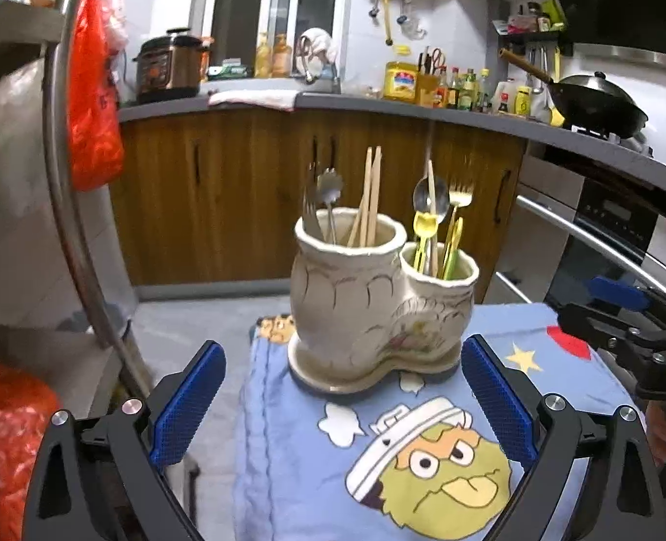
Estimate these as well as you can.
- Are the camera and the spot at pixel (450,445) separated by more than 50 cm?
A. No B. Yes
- A
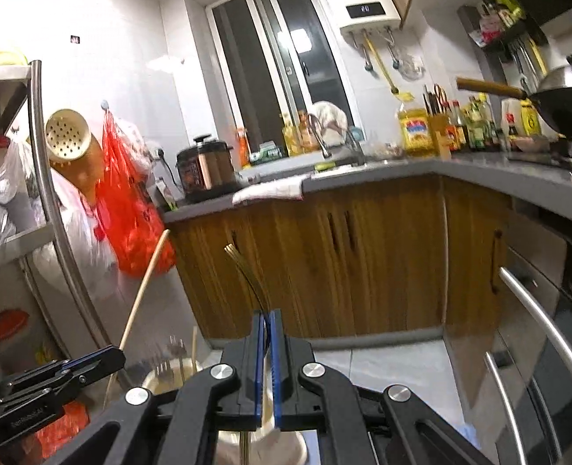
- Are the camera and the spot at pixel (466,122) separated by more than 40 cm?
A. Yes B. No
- A
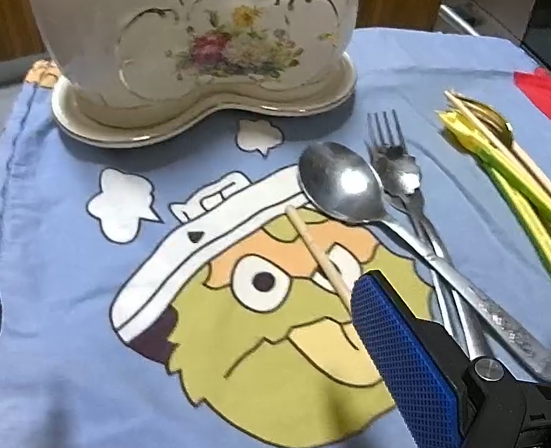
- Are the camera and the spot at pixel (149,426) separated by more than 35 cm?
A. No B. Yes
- A
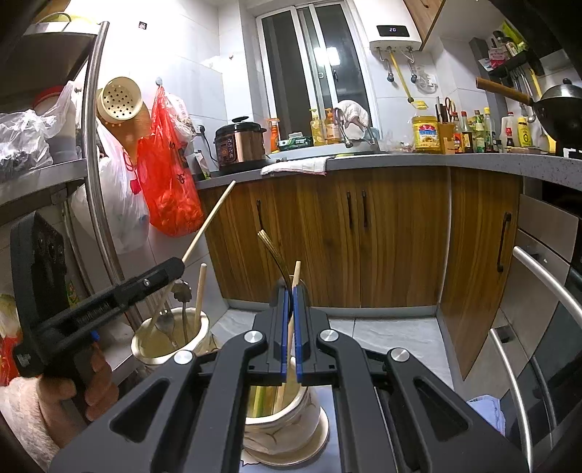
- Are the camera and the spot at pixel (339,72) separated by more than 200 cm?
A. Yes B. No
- B
